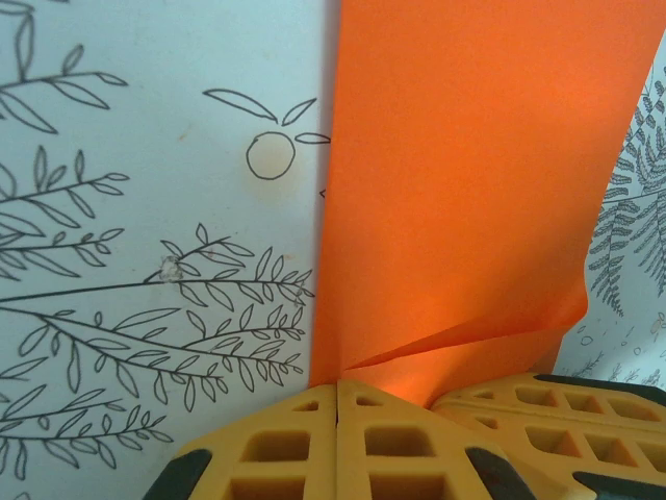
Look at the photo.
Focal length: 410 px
Looking at the spot at pixel <29, 367> and the spot at pixel <546, 347>, what sits nearer the lens is the spot at pixel <29, 367>.
Relative to the camera, the spot at pixel <596, 53> sits at a depth of 98 mm.
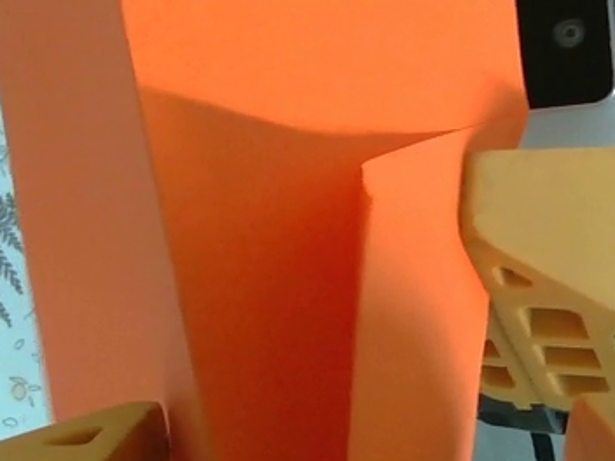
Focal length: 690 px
Relative to the camera, the spot at pixel <530, 301> sits at a depth of 111 mm.
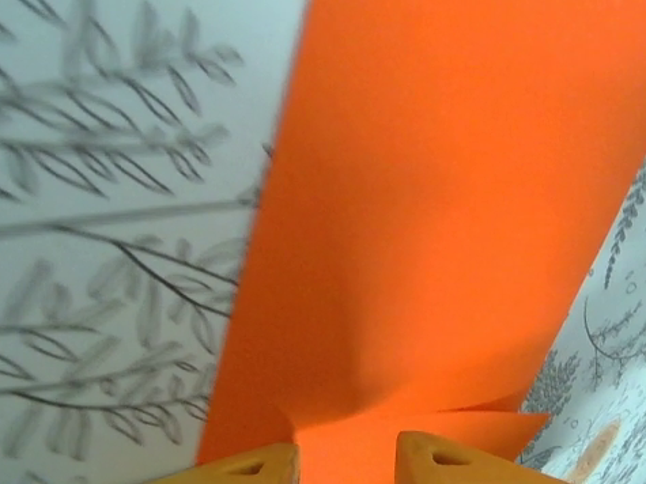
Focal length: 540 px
Relative to the camera, the spot at pixel <163, 468> sits at a depth of 75 mm.
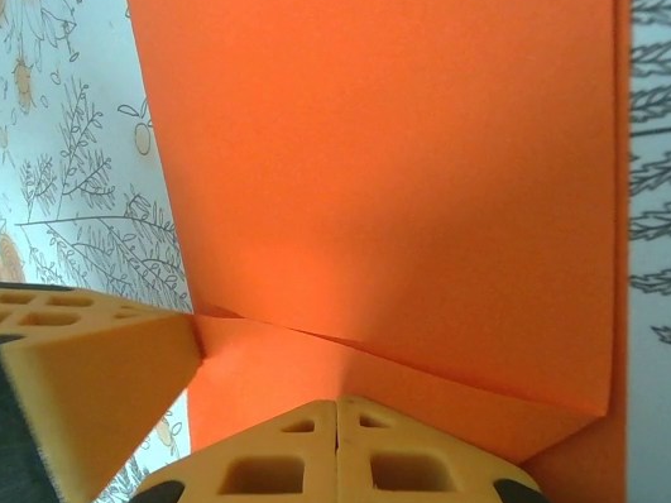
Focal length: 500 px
Relative to the camera, the spot at pixel <301, 259> sits at a depth of 93 mm.
